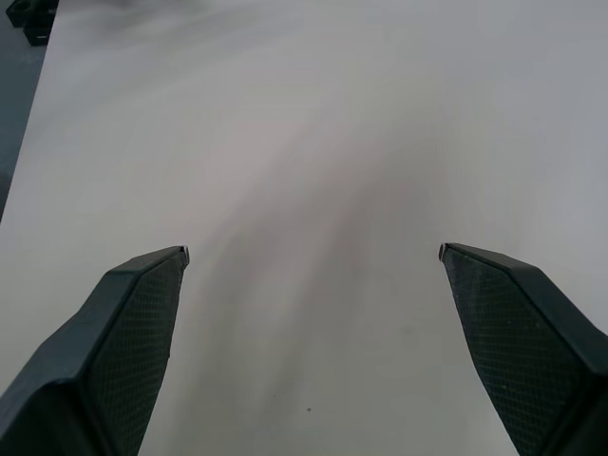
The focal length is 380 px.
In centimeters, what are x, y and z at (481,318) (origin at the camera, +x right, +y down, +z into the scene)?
(4.0, 2.0, 8.2)

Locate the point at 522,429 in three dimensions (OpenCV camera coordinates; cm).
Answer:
(4.1, 3.7, 6.7)

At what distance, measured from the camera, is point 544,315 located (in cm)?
6.2

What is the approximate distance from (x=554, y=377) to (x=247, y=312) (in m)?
0.095

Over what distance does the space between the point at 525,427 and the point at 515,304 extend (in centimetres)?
2.2

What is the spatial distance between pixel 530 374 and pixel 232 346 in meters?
0.088

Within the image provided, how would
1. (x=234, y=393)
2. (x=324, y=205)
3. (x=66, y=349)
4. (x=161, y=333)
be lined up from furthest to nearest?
(x=324, y=205)
(x=234, y=393)
(x=161, y=333)
(x=66, y=349)

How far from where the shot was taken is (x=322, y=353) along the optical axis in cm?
12.4

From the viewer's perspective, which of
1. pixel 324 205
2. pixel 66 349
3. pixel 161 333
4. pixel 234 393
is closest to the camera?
pixel 66 349

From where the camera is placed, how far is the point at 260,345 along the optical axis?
126mm

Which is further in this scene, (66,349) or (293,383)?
(293,383)

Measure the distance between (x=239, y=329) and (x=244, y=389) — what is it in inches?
0.81

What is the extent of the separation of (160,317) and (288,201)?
92 mm

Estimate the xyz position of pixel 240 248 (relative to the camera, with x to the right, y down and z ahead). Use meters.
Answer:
(-0.023, 0.008, 0.150)

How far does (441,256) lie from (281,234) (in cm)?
6.2

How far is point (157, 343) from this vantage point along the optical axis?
3.07 inches

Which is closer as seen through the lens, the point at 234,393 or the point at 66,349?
the point at 66,349

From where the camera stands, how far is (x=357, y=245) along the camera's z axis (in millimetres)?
151

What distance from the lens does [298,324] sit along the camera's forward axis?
5.16 inches

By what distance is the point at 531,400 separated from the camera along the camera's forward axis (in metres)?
0.065

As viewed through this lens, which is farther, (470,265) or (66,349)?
(470,265)

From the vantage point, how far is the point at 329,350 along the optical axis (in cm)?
12.4

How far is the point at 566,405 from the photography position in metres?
0.058
